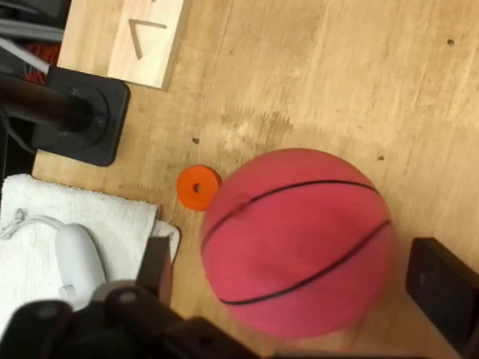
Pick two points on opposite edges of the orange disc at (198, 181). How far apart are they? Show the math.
Real size ≈ 3.8 cm
Edge pixels: (184, 207), (207, 166)
Size in pixels = √((207 − 184)² + (207 − 166)²) = 47 px
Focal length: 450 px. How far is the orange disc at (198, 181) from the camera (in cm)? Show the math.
Depth = focal length × real size ÷ size in pixels = 450 × 3.8 ÷ 47 = 36.4 cm
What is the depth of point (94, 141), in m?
0.389
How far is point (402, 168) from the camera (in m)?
0.328
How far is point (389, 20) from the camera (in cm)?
33.2
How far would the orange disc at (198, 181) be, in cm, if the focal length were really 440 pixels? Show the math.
Depth = focal length × real size ÷ size in pixels = 440 × 3.8 ÷ 47 = 35.6 cm
